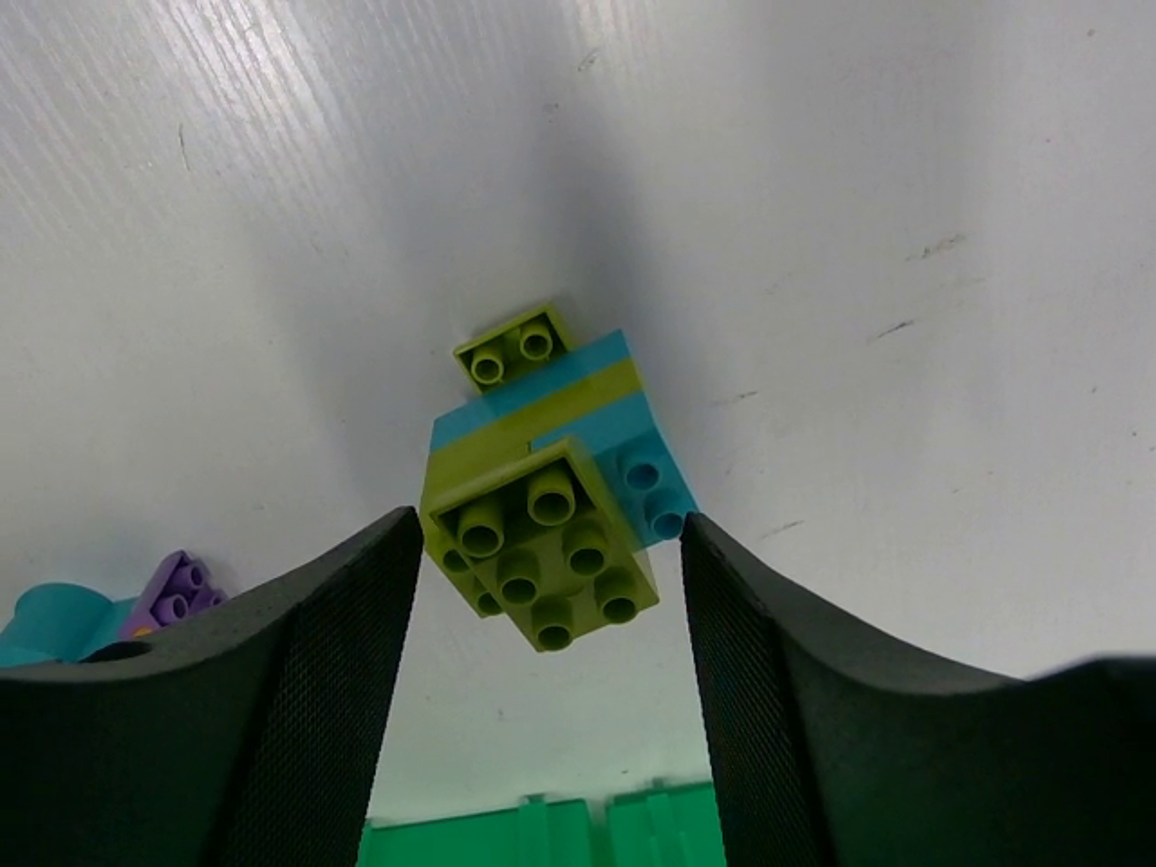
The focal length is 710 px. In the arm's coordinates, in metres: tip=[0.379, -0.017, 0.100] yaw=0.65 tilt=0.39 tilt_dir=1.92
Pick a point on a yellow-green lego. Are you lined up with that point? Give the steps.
Yellow-green lego: at (524, 344)
Where the gripper would land: (546, 511)
Gap right in the image ≈ -0.001 m
Gap up in the image ≈ 0.007 m
Image right, in the arm's axes = (cos(yaw), sin(yaw)) = (cos(0.65), sin(0.65)) = (0.796, 0.605)
Image up, in the arm's axes = (-sin(yaw), cos(yaw)) = (-0.605, 0.796)
Move = gap right × image right + gap up × image up = -0.001 × (0.796, 0.605) + 0.007 × (-0.605, 0.796) = (-0.005, 0.005) m
New position = tip + move = (0.379, -0.017) + (-0.005, 0.005) = (0.374, -0.012) m
Length of the move = √((-0.005)² + 0.005²) = 0.007 m
Lined up (within 0.02 m)? 0.007 < 0.02, so yes
